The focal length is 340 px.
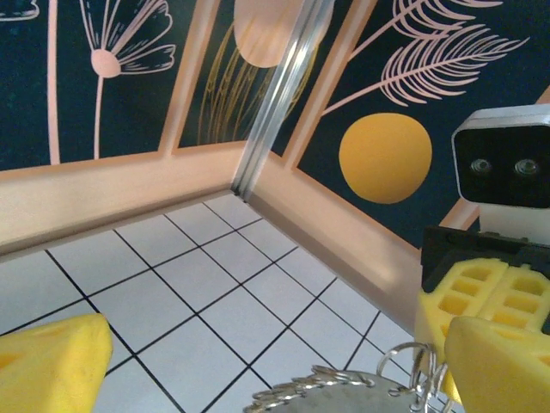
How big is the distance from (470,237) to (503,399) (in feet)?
0.41

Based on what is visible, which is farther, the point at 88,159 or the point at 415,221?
the point at 415,221

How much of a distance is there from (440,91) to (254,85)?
339 mm

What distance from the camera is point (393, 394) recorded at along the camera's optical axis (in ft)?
0.40

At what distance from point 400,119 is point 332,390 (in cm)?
59.2

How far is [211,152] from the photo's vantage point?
691mm

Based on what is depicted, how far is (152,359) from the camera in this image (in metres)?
0.40

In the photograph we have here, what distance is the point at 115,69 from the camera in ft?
1.38

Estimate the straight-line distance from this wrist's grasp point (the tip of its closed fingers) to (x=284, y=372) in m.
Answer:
0.40

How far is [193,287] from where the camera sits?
50.8 centimetres

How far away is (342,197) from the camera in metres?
0.72

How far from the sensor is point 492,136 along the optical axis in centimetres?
15.3

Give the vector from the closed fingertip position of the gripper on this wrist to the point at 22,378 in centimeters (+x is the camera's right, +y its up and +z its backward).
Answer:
(-4.8, 0.2, 3.0)

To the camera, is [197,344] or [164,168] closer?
[197,344]

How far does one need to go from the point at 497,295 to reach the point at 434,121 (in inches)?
21.06

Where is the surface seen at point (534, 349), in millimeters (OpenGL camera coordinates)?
(56, -30, -72)

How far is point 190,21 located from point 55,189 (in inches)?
11.54

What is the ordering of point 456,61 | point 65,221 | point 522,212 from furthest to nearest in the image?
point 456,61 > point 65,221 > point 522,212

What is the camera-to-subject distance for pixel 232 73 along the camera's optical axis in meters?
0.60

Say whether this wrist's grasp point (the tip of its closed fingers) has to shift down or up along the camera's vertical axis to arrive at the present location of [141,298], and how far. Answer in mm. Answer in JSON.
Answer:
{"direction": "down", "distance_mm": 86}

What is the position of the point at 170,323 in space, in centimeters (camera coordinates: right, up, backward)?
(-13.5, -15.0, -44.3)

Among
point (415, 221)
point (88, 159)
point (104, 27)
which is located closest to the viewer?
point (104, 27)

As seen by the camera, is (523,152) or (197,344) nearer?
(523,152)

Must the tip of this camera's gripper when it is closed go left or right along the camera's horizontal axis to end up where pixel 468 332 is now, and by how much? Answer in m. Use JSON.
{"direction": "right", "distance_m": 0.047}

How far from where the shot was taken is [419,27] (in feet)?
1.88

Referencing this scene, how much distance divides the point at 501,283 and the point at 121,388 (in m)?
0.37

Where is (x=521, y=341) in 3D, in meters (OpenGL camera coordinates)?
(0.055, -0.029, -0.075)
